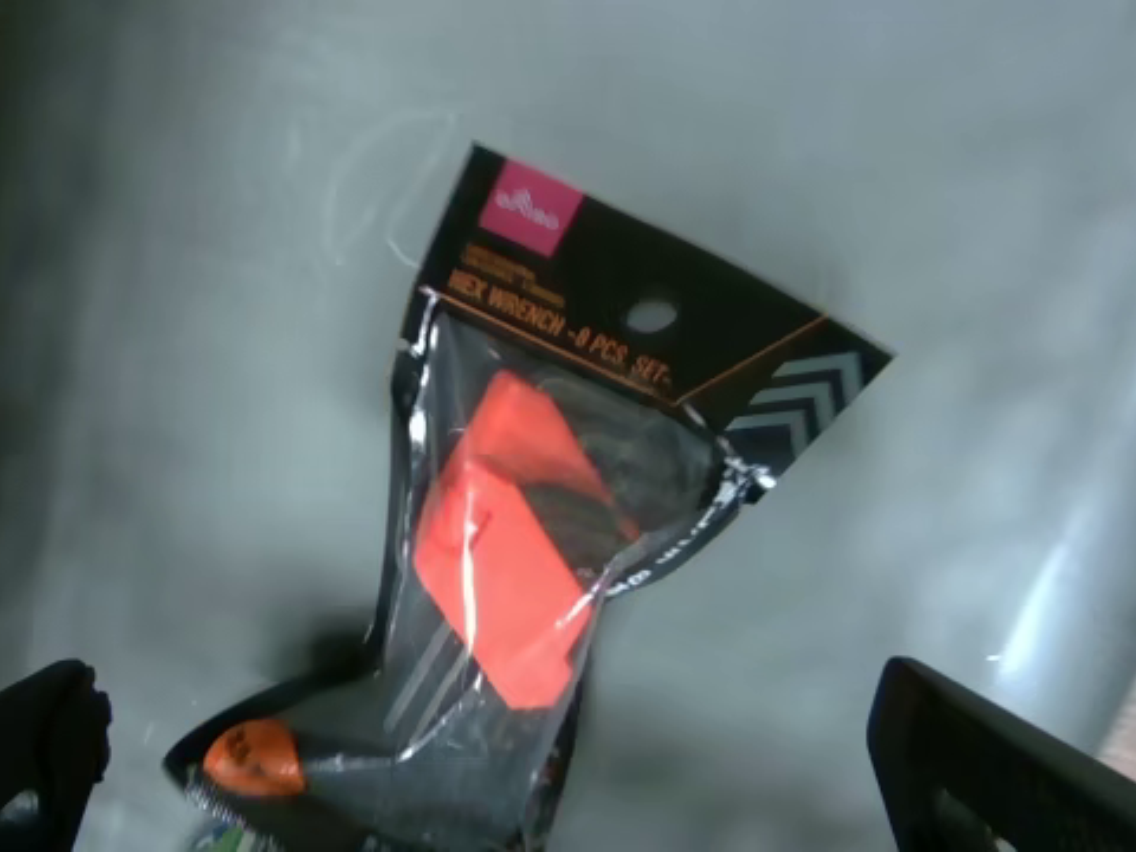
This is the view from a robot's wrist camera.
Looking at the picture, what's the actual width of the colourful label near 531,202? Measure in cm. Best guess: 1.5 centimetres.
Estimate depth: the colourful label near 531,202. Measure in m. Maybe 0.131 metres.
